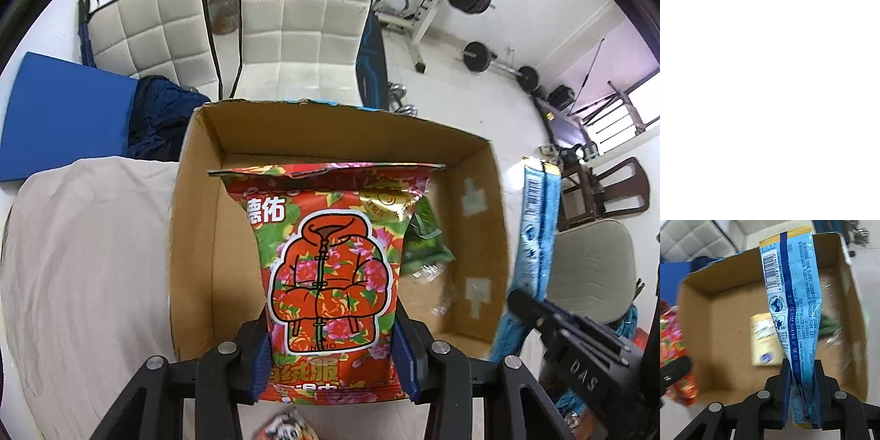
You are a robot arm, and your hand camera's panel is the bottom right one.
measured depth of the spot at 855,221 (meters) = 0.929
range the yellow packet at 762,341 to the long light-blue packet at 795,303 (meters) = 0.190
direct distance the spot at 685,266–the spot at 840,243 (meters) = 0.867
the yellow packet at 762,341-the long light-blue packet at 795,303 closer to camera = long light-blue packet
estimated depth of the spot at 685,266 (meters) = 0.776
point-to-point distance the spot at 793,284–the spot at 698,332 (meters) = 0.316
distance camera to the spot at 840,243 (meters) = 0.201
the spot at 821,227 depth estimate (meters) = 0.995
